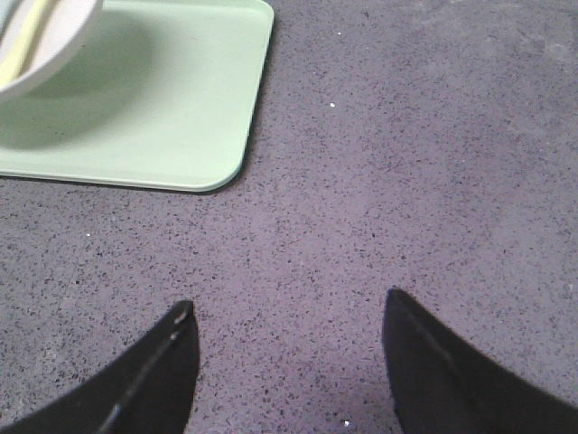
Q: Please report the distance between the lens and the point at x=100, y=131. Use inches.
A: 15.6 inches.
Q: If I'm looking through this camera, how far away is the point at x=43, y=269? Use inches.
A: 12.7 inches.
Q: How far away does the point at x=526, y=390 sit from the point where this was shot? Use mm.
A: 70 millimeters.
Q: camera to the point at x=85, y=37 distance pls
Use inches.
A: 13.7 inches.
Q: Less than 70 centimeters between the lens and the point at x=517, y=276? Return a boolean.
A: True
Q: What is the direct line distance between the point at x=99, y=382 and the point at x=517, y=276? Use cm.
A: 30.7 centimeters.
